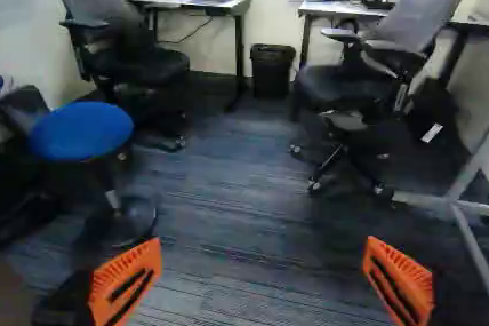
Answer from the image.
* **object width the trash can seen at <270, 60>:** 32 cm
